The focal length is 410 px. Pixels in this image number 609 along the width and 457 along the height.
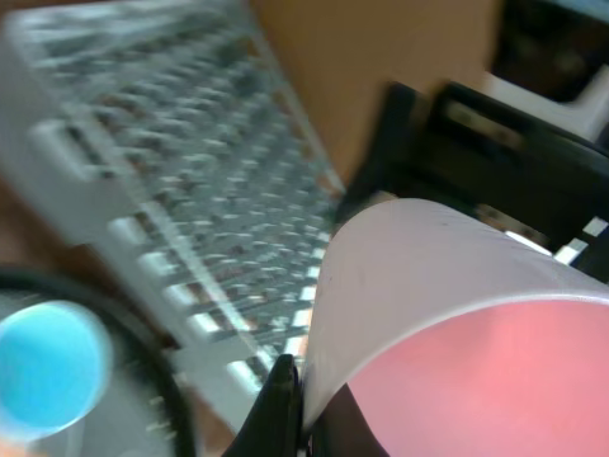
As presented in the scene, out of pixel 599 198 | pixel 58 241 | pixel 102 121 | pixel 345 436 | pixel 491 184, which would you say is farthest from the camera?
pixel 102 121

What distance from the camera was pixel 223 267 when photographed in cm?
55.2

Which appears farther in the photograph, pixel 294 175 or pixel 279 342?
pixel 294 175

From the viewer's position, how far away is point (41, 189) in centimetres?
35.9

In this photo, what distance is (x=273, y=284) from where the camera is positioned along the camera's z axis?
0.612 m

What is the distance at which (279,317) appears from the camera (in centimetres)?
60.1

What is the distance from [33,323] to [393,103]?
25.6 cm

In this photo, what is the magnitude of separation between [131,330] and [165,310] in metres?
0.036

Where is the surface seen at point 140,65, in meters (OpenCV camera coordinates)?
(-0.208, -0.207, 0.522)

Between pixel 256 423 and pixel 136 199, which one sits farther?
pixel 136 199

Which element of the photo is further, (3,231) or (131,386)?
(131,386)

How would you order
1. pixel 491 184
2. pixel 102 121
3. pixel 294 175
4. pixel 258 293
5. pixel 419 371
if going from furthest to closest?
pixel 294 175 → pixel 258 293 → pixel 102 121 → pixel 491 184 → pixel 419 371

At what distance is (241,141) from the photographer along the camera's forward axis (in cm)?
63.9

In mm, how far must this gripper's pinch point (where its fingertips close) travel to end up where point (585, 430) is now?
91

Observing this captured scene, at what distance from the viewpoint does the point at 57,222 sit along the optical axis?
14.77 inches

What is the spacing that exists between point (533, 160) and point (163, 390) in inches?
15.43

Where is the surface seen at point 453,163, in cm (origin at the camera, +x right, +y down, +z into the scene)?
(7.8, -3.4, 21.3)

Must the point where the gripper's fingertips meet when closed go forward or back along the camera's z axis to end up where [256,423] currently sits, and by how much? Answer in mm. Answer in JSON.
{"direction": "back", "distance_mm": 32}

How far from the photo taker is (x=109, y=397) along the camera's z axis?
1.218 feet

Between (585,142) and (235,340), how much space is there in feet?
1.119

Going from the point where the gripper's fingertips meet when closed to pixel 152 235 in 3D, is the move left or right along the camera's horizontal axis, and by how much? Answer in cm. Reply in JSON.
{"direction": "left", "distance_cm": 13.8}

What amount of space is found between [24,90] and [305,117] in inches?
20.81

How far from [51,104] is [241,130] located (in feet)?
1.142

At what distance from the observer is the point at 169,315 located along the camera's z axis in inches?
16.27

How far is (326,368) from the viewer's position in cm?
7.8

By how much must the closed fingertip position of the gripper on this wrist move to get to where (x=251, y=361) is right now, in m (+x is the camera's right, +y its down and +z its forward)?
(-0.056, 0.107, 0.344)

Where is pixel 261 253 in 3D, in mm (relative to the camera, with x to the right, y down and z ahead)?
(-62, 36, 609)
